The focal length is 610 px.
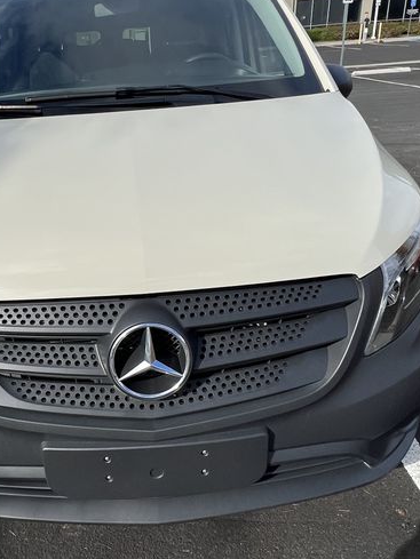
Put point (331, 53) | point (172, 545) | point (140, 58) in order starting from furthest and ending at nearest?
point (331, 53) > point (140, 58) > point (172, 545)

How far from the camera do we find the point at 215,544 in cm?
225

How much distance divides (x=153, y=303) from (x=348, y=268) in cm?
56

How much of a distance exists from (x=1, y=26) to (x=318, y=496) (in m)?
2.55

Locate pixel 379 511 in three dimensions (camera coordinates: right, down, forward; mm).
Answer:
(611, 862, 2457)

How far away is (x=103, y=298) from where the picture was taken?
1.64 meters

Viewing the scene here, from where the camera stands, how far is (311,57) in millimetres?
2857

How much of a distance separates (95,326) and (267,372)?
50 centimetres

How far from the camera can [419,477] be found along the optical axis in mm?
2636

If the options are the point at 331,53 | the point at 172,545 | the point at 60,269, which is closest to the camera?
the point at 60,269

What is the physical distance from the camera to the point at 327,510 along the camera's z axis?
2.44m

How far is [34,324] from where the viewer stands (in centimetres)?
163

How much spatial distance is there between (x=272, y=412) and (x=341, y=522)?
90 centimetres

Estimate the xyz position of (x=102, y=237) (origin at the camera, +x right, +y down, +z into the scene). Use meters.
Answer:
(-0.31, -0.12, 1.69)

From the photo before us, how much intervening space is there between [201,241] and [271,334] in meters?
0.32

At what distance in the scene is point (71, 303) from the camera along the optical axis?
1643 mm

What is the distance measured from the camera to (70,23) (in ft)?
9.58

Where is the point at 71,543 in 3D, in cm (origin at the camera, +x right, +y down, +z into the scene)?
(-51, 96, 221)

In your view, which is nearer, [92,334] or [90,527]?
[92,334]

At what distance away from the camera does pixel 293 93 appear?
2593 millimetres

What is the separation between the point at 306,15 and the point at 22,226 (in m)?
54.8

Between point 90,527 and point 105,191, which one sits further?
point 90,527
